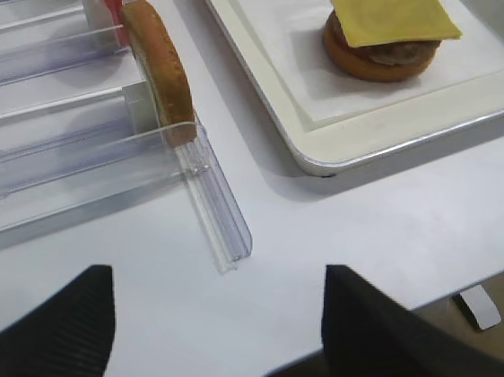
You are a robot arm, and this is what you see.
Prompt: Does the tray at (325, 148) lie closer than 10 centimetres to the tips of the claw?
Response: No.

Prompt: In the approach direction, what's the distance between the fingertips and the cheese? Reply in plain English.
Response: The approach depth from the fingertips to the cheese is about 26.3 centimetres.

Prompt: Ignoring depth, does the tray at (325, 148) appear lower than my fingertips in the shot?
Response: No.

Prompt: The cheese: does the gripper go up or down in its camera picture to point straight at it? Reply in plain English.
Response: In my own camera frame, to point at the cheese I have to go up.

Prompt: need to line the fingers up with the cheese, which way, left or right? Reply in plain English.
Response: In this image, the cheese sits on the gripper's right.

